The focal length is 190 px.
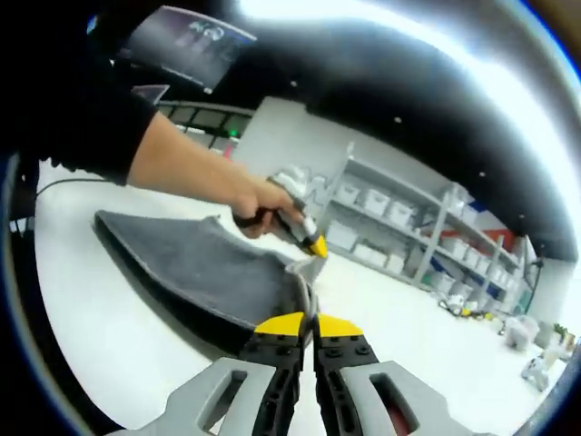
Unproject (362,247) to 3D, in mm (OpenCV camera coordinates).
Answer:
(785, 279, 2441)

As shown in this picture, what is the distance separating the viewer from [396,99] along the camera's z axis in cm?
182.0

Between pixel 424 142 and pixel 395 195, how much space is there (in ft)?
3.238

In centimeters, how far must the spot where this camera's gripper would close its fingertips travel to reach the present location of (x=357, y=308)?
25.4

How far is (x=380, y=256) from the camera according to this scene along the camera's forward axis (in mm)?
2418

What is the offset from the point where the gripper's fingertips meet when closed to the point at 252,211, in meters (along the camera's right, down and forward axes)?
(-0.089, -0.079, 0.166)

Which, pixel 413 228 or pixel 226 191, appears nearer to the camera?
pixel 226 191

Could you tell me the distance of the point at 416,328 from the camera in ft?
1.058

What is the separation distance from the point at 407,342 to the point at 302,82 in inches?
119.13

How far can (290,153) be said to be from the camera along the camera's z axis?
2843 millimetres

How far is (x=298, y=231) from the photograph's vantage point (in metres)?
0.342

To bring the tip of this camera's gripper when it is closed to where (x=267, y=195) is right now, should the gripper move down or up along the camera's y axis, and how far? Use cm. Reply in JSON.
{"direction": "up", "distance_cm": 10.3}

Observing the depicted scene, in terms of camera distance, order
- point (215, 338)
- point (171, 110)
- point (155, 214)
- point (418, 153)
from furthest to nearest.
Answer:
1. point (171, 110)
2. point (418, 153)
3. point (155, 214)
4. point (215, 338)

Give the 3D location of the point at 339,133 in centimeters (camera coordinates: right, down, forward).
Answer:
(58.6, -151.0, 282.9)

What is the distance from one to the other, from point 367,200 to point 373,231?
78.7 centimetres

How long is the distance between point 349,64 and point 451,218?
2.462m

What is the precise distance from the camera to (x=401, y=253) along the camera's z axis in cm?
254.4

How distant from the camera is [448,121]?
1.611 m

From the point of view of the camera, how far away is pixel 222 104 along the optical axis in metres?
3.412

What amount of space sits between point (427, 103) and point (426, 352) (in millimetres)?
2501

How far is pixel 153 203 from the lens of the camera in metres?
0.399

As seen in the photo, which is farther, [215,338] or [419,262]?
[419,262]

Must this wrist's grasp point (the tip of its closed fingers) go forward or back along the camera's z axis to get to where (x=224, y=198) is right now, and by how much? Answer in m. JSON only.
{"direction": "forward", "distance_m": 0.134}

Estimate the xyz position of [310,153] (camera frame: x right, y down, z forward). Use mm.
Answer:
(125, -1122, 2844)

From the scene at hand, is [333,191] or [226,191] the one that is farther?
[333,191]

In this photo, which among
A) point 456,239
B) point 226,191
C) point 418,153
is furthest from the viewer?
point 418,153

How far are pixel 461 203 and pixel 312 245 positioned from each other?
9.414 feet
